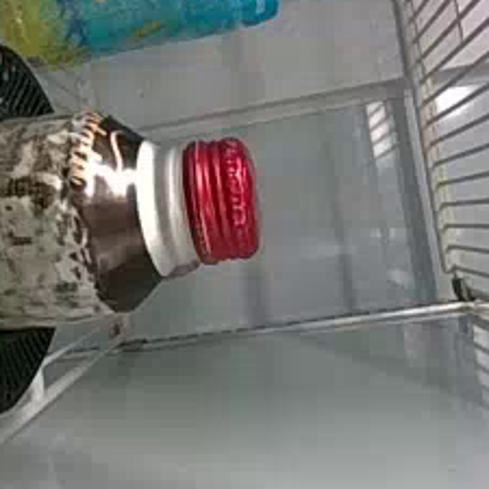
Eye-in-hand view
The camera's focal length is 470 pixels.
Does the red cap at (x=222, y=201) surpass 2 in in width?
No
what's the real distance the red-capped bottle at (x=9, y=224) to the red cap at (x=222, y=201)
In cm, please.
My estimate is 6.1 cm.
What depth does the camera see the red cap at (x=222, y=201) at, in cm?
The red cap at (x=222, y=201) sits about 13.6 cm away.
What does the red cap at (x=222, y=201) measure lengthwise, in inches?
1.4 in or so.
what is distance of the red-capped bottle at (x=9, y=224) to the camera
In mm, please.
Around 133 mm.
